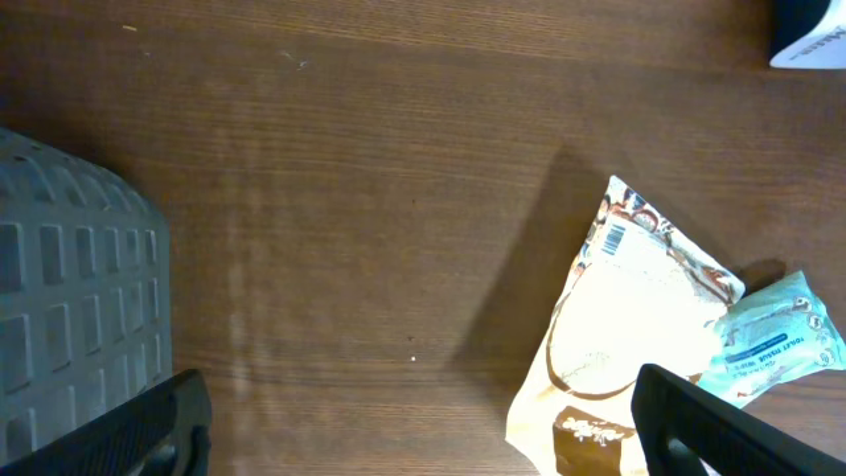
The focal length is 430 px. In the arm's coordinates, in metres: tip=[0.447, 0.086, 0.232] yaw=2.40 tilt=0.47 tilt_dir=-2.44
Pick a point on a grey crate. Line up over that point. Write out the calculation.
Grey crate: pixel (83, 232)
Spot straight below the gripper: (402, 283)
Gap right in the image ≈ -0.163 m
Gap up in the image ≈ 0.035 m
Image right, in the arm's axes = (cos(yaw), sin(yaw)) = (cos(2.40), sin(2.40)) = (-0.737, 0.675)
Image up, in the arm's axes = (-sin(yaw), cos(yaw)) = (-0.675, -0.737)
Move = gap right × image right + gap up × image up = -0.163 × (-0.737, 0.675) + 0.035 × (-0.675, -0.737) = (0.097, -0.136) m
Target = tip + move = (0.447, 0.086) + (0.097, -0.136) = (0.544, -0.050) m
Length of the move = √(0.097² + (-0.136)²) = 0.167 m
Lined up to begin with (within 0.02 m)? 0.167 ≥ 0.02, so no
